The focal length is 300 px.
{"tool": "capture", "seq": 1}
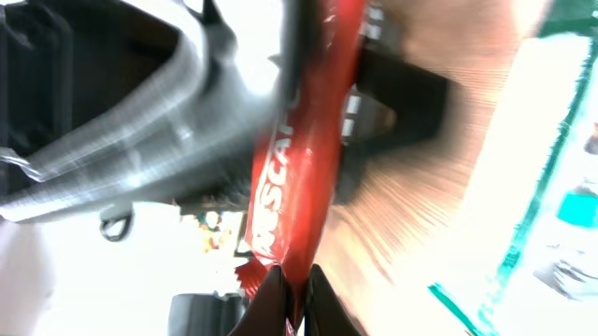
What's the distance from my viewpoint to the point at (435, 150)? 36.1 cm
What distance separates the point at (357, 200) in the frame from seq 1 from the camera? 50.7 cm
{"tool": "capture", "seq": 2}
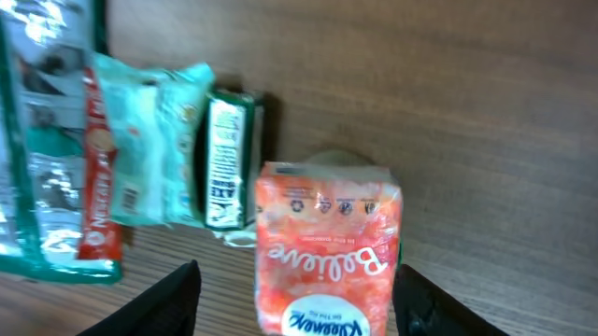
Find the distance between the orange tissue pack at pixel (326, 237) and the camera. 11.2 cm
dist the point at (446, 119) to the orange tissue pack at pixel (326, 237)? 13.6 cm
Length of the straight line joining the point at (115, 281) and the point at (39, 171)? 11.4 cm
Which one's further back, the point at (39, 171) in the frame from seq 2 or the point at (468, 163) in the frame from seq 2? The point at (39, 171) in the frame from seq 2
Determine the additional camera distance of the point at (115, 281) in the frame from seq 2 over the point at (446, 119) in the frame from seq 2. 7.5 cm
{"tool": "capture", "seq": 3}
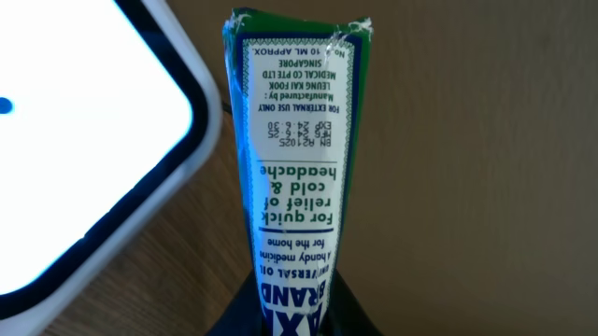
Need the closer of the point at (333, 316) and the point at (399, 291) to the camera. The point at (333, 316)
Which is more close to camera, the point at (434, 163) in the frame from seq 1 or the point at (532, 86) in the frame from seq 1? The point at (532, 86) in the frame from seq 1
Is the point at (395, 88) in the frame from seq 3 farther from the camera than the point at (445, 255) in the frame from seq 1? No
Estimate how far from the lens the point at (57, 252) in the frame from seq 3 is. 8.3 cm
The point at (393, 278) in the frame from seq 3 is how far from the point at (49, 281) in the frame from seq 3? 33.5 cm
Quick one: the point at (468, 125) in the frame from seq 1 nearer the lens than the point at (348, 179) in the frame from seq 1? Yes
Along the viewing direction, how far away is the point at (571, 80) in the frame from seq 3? 14.9 cm
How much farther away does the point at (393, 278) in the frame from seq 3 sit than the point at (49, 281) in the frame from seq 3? 26.5 cm
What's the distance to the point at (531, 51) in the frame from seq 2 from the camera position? 18.2 cm
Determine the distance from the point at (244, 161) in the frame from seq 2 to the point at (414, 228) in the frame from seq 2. 13.2 cm
